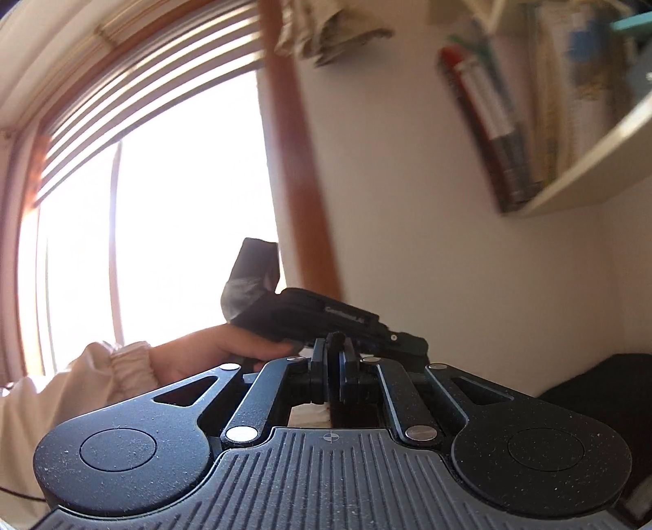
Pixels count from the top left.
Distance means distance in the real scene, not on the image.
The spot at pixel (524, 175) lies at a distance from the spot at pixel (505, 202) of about 8 centimetres.
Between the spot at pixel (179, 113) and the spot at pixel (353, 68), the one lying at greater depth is the spot at pixel (179, 113).
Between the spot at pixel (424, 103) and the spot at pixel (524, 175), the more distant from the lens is the spot at pixel (424, 103).
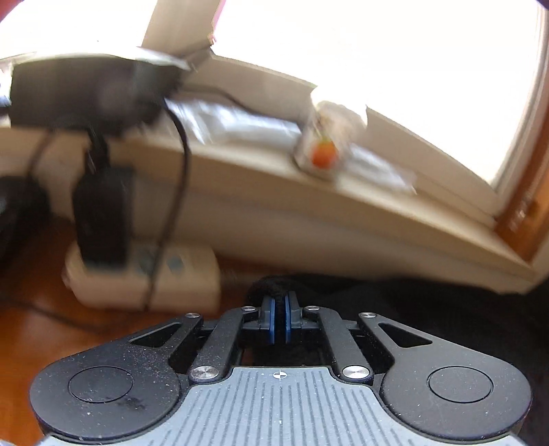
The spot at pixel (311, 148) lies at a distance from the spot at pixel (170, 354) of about 17 centimetres.
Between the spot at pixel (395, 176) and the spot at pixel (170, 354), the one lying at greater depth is the spot at pixel (395, 176).
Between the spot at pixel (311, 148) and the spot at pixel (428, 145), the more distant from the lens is the spot at pixel (428, 145).
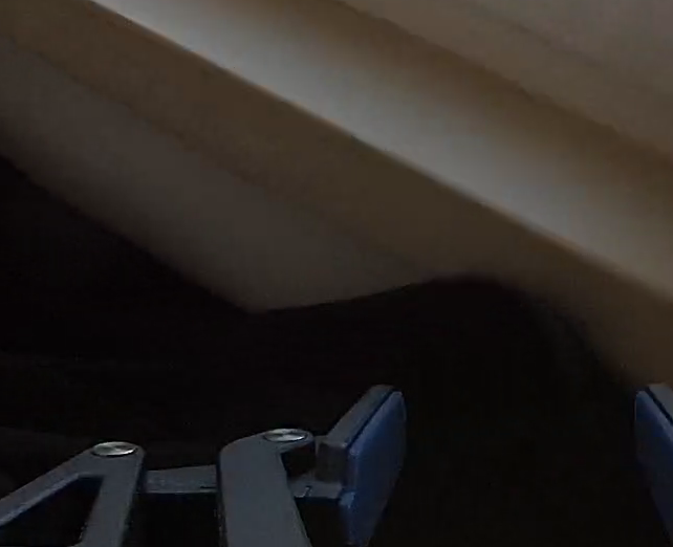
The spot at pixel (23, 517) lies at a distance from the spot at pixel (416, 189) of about 19 centimetres.
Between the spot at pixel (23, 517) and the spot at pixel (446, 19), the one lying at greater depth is the spot at pixel (446, 19).
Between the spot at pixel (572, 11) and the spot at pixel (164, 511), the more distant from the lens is the spot at pixel (572, 11).
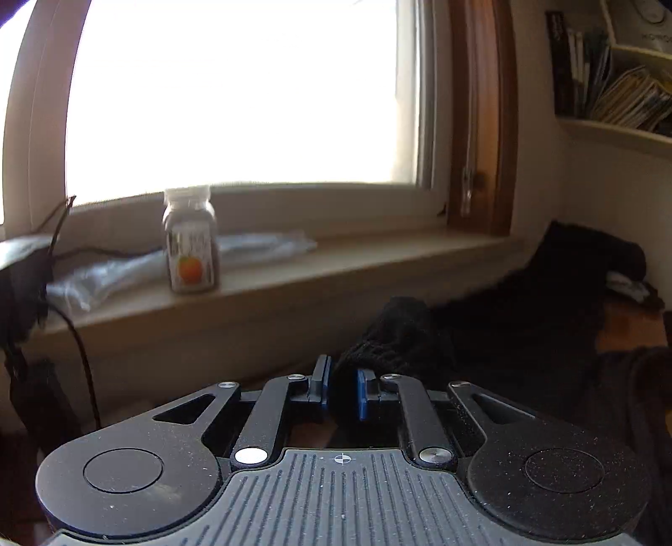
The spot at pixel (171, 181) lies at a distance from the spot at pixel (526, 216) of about 72 centimetres.
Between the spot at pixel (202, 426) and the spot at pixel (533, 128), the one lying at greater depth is the spot at pixel (533, 128).
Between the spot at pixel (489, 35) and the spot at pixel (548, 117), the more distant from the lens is the spot at pixel (548, 117).
